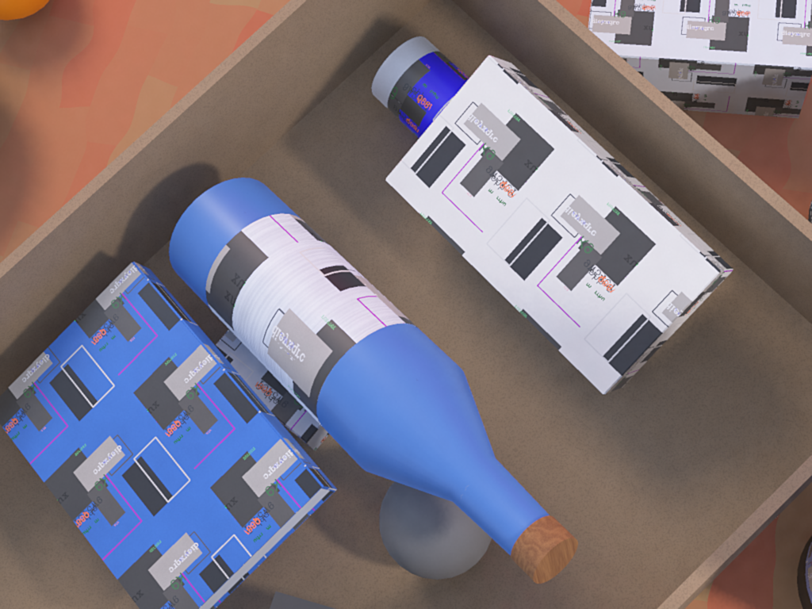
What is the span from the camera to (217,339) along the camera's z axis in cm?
93.9

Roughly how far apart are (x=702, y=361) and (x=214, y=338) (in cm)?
30.6

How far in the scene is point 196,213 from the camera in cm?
86.0

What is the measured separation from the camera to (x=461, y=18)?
0.979 meters

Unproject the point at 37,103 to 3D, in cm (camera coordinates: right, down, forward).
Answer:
(-25.2, -13.7, 100.6)

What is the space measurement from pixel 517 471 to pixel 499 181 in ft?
0.579

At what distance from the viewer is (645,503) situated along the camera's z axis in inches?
34.45

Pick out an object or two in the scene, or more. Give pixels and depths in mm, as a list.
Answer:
- box (557,224): 842 mm
- ball (429,534): 823 mm

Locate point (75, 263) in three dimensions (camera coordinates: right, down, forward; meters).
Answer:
(-0.201, -0.025, 0.894)

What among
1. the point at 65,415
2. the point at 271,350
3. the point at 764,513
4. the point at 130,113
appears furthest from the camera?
the point at 130,113

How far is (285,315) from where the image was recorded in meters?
0.809

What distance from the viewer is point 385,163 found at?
3.140 feet

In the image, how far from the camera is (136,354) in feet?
2.833

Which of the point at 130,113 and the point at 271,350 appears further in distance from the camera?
the point at 130,113

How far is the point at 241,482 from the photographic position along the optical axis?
82.7 centimetres

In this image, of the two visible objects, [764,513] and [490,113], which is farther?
[490,113]

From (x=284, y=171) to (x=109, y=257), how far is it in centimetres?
12.9

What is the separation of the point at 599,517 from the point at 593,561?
0.026m
